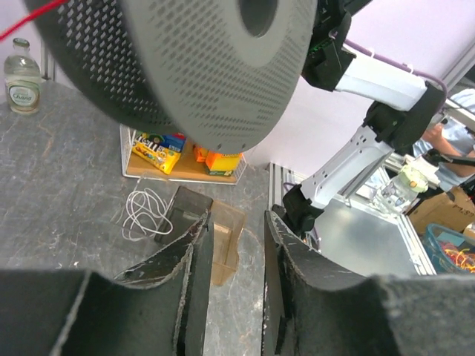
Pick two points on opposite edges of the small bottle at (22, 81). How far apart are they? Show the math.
True size ≈ 16.6 cm
Endpoints: (22, 38), (22, 113)
Size in pixels = 113 - 38 = 75 px
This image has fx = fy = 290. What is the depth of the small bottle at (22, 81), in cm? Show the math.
Distance = focal length · true size / size in pixels = 290 · 16.6 / 75 = 64.2 cm
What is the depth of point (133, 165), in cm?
69.5
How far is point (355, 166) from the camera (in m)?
0.596
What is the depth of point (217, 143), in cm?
16.4
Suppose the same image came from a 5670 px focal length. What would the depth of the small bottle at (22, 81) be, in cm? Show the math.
Distance = focal length · true size / size in pixels = 5670 · 16.6 / 75 = 1255.0 cm
